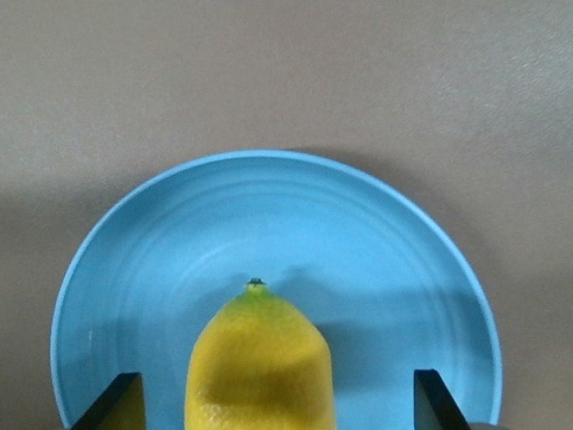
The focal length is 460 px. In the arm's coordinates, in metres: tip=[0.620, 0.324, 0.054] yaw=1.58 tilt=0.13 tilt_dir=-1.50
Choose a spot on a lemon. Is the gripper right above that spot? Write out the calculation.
Lemon: pixel (261, 415)
Spot straight below the gripper: (281, 371)
Offset right in the image ~ -0.006 m
Offset up in the image ~ -0.013 m
Image right, in the arm's axes = (cos(yaw), sin(yaw)) = (cos(1.58), sin(1.58)) = (-0.009, 1.000)
Image up, in the arm's axes = (-sin(yaw), cos(yaw)) = (-1.000, -0.009)
Move = offset right * image right + offset up * image up = -0.006 * (-0.009, 1.000) + (-0.013) * (-1.000, -0.009) = (0.013, -0.006) m
New position = tip + move = (0.620, 0.324) + (0.013, -0.006) = (0.633, 0.318) m
Distance to move = sqrt(0.013**2 + (-0.006)**2) = 0.014 m
Lined up (within 0.02 m)? 0.014 < 0.02, so yes
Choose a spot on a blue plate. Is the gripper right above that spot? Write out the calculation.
Blue plate: pixel (337, 242)
Spot straight below the gripper: (281, 371)
Offset right in the image ~ 0.018 m
Offset up in the image ~ 0.040 m
Image right, in the arm's axes = (cos(yaw), sin(yaw)) = (cos(1.58), sin(1.58)) = (-0.009, 1.000)
Image up, in the arm's axes = (-sin(yaw), cos(yaw)) = (-1.000, -0.009)
Move = offset right * image right + offset up * image up = 0.018 * (-0.009, 1.000) + 0.040 * (-1.000, -0.009) = (-0.040, 0.018) m
New position = tip + move = (0.620, 0.324) + (-0.040, 0.018) = (0.580, 0.342) m
Distance to move = sqrt((-0.040)**2 + 0.018**2) = 0.044 m
Lined up (within 0.02 m)? 0.044 >= 0.02, so no
